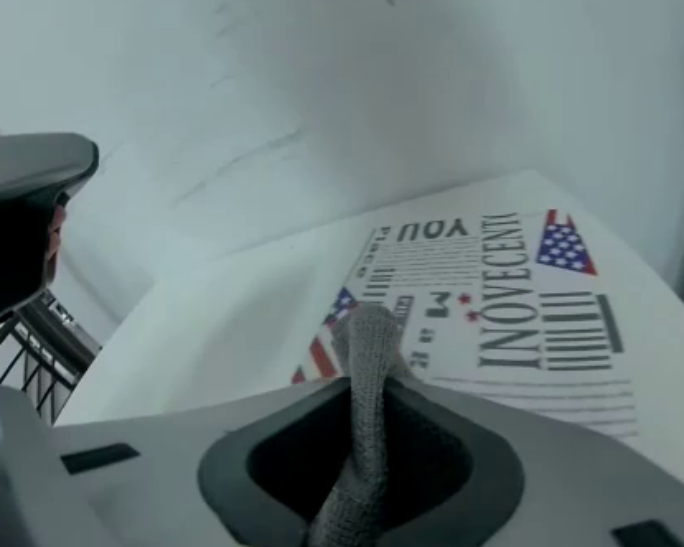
Q1. What depth does the camera see the surface at <182, 394> at (inches)? Answer in JSON.
A1. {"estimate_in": 9.1}

Q2. Let me know the depth of the surface at <449, 229>. [inches] Answer in JSON.
A2. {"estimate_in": 7.4}

Q3. Find the distance between the surface at <205, 325> and the camera. [inches] Answer in JSON.
A3. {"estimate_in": 12.3}

Q4. What distance separates the surface at <205, 325> from the surface at <285, 424> (inches)? Answer in JSON.
A4. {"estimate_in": 11.6}

